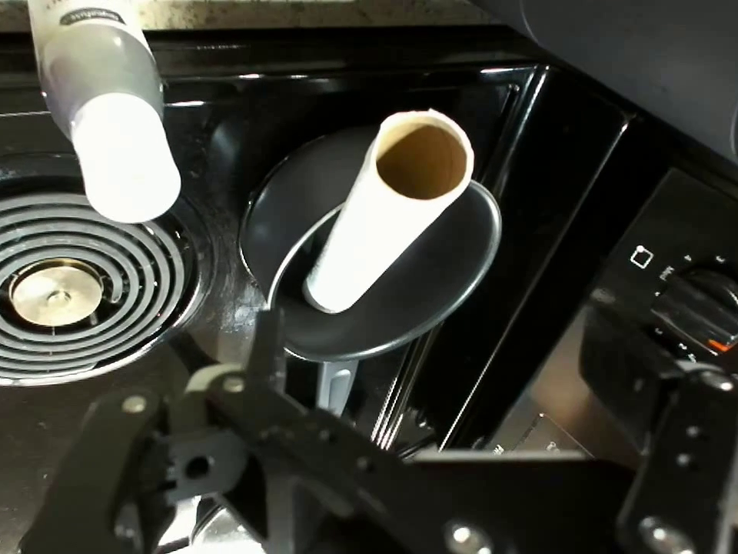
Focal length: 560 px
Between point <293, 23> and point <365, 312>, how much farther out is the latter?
10 cm
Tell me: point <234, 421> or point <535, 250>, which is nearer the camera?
point <234, 421>
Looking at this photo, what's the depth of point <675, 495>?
8 cm
